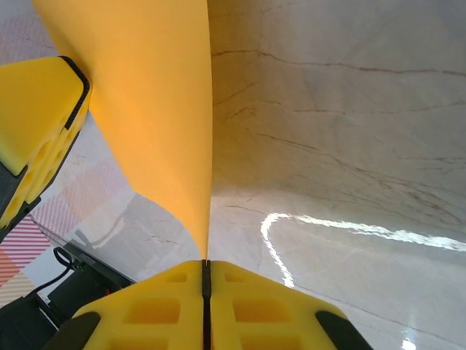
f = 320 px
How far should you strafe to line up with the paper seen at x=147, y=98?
20 mm to the left.
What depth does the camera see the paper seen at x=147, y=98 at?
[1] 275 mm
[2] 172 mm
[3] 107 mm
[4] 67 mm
3
